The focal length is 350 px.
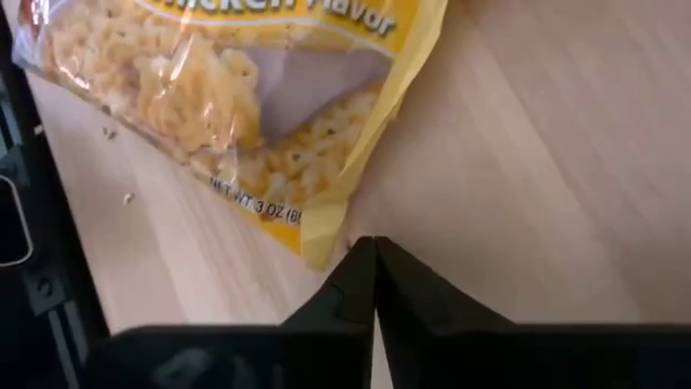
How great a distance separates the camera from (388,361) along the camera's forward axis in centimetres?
10.1

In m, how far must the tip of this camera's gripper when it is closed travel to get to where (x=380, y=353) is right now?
0.032

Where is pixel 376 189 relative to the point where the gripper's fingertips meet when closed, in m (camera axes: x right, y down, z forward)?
(0.000, -0.020, 0.002)

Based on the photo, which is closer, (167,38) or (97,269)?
(167,38)

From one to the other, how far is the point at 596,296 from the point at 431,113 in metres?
0.066

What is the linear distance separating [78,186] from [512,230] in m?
0.186

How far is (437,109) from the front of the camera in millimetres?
103

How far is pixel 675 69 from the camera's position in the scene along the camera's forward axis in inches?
3.29

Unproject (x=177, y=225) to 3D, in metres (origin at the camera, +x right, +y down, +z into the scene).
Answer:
(-0.068, 0.012, 0.141)

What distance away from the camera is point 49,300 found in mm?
160

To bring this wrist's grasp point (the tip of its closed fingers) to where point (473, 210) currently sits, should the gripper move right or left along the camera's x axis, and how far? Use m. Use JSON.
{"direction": "right", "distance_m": 0.027}

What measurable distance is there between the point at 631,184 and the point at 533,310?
0.041 metres

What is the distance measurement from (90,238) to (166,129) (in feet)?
0.337

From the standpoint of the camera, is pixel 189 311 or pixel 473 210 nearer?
pixel 473 210

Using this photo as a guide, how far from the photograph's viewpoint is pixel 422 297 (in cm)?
6.7

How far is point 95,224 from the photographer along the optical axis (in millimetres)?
160

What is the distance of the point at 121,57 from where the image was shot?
0.098m

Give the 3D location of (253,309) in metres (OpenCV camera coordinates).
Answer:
(-0.034, 0.042, 0.129)

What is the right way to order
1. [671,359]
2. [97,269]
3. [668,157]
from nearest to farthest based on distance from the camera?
[671,359] → [668,157] → [97,269]

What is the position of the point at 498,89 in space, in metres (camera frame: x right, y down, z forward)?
(0.043, -0.030, 0.097)

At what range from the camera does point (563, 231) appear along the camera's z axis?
0.304 ft

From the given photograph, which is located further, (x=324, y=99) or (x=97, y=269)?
(x=97, y=269)

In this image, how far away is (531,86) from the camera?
0.310ft

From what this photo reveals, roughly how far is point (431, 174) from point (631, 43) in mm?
58

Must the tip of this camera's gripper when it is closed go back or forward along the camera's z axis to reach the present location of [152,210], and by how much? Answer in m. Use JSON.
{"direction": "forward", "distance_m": 0.037}

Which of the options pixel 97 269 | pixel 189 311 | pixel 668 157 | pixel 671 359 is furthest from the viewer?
pixel 97 269
